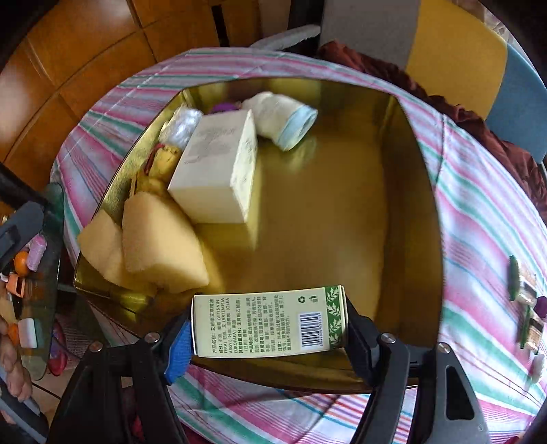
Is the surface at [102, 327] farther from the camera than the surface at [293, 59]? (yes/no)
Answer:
no
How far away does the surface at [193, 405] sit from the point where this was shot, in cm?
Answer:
12.0 centimeters
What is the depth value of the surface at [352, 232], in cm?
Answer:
16.3 centimeters
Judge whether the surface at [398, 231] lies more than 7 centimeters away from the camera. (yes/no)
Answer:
yes
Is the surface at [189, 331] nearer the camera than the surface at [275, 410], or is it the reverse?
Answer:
the surface at [189, 331]
